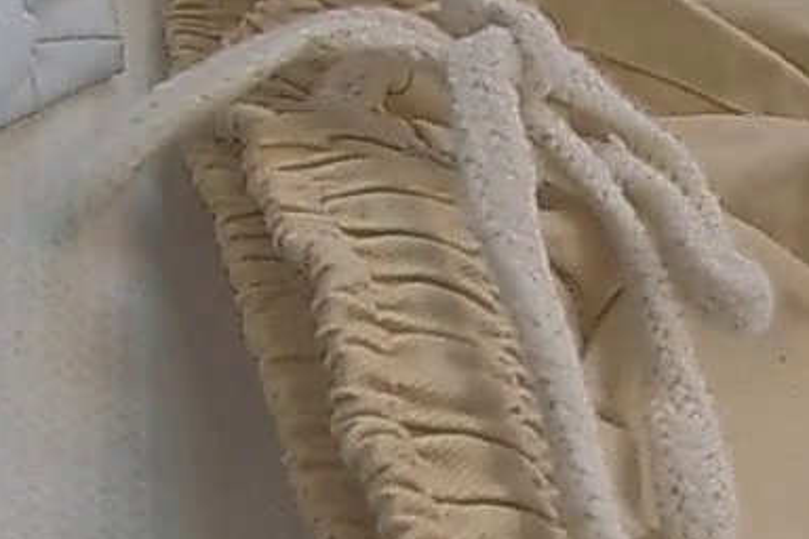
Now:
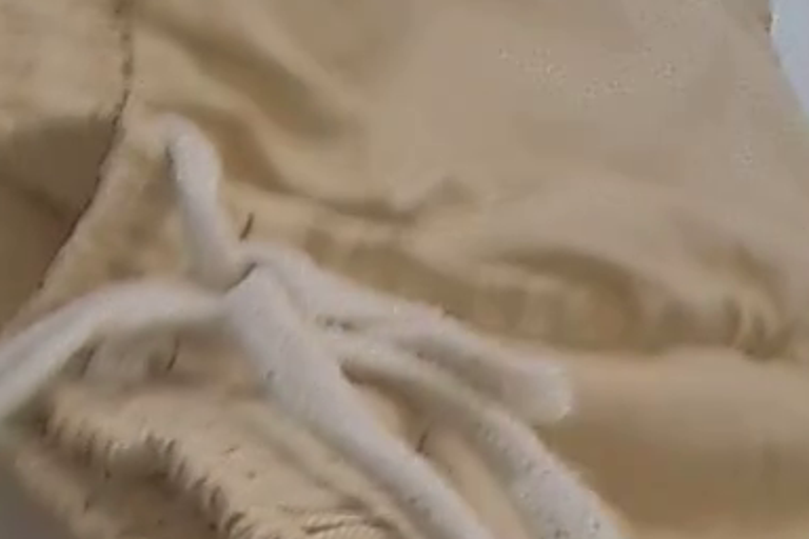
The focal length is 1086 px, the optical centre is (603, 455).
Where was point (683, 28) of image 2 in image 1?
out of view
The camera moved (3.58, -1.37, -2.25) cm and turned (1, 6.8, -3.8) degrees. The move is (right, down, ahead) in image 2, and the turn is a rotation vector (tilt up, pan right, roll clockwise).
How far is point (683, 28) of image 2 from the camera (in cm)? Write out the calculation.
In image 1: out of view, so can't triangulate
Estimated depth: about 43.3 cm
